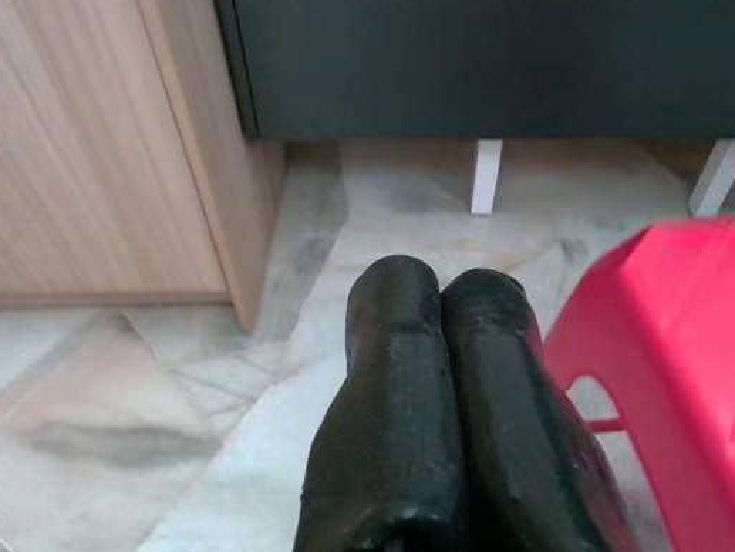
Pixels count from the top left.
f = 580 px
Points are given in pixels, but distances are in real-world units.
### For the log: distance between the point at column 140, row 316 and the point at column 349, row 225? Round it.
It comes to 15 inches.

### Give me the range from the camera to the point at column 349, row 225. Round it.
The depth is 40 inches.

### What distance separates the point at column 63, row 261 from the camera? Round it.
Roughly 30 inches from the viewpoint.

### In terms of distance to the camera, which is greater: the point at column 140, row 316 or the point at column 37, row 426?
The point at column 140, row 316 is deeper.

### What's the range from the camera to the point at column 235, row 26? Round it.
27 inches.

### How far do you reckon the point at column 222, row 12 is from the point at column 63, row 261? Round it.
It's about 15 inches.

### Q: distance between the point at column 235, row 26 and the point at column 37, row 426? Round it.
I'd say 22 inches.

